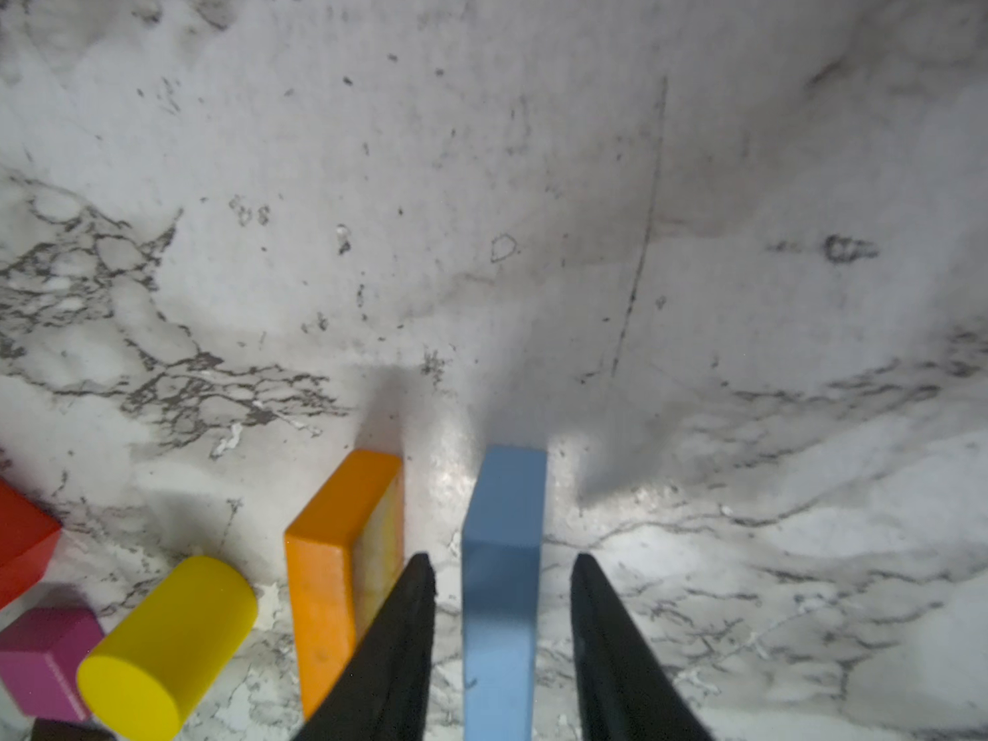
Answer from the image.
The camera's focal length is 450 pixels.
Prompt: Say whether the blue brick located at (504, 496) is less than 3 centimetres from the pincer tips.
Response: Yes

Prompt: Is the orange brick located at (341, 550) left or right of the robot hand?
Response: Left

Prompt: Up or down in the image to point at the orange brick located at (341, 550)?
Response: Up

